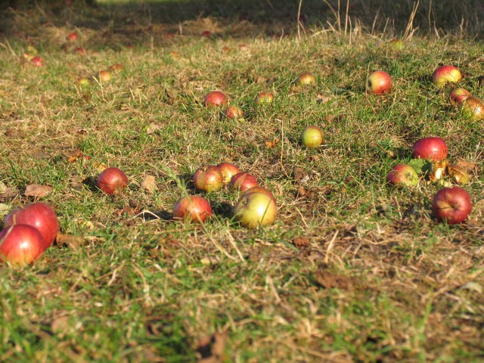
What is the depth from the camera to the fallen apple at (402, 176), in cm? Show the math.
Edge pixels: (386, 176), (419, 179)
True span across the view: about 21.0 cm
Span in pixels = sqrt((419 - 386)^2 + (179 - 176)^2) = 33 px
Focal length: about 500 px
Depth = focal length * true span / span in pixels = 500 * 21.0 / 33 = 318.2 cm
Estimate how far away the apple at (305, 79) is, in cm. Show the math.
Edge pixels: (297, 80), (315, 78)
True span across the view: about 17.5 cm
Span in pixels = sqrt((315 - 297)^2 + (80 - 78)^2) = 18 px
Depth = focal length * true span / span in pixels = 500 * 17.5 / 18 = 486.1 cm
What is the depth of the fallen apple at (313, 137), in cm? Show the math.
Edge pixels: (300, 137), (323, 137)
True span across the view: about 16.9 cm
Span in pixels = 323 - 300 = 23 px
Depth = focal length * true span / span in pixels = 500 * 16.9 / 23 = 367.4 cm
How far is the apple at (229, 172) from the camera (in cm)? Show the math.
Edge pixels: (223, 182), (238, 167)
True span across the view: about 14.3 cm
Span in pixels = sqrt((238 - 223)^2 + (182 - 167)^2) = 21 px
Depth = focal length * true span / span in pixels = 500 * 14.3 / 21 = 340.5 cm
